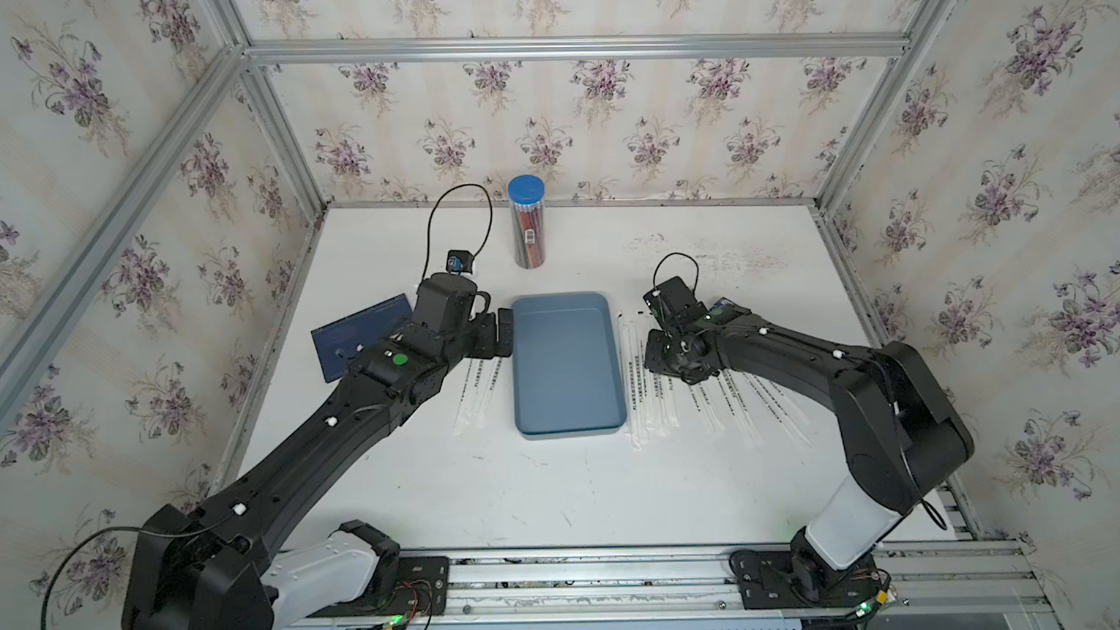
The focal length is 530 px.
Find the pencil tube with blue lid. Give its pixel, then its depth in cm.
(527, 193), 97.8 cm
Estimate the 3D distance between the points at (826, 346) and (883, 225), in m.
0.686
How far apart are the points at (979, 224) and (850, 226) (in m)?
0.337
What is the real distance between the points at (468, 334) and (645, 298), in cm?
26.6
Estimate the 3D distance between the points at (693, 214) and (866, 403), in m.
0.828
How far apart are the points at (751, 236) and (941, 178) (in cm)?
35.7
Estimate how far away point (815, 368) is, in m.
0.532
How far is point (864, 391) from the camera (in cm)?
47.3
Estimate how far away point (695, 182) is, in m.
1.250
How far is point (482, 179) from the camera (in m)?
1.227
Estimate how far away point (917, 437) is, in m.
0.479
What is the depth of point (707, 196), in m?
1.274
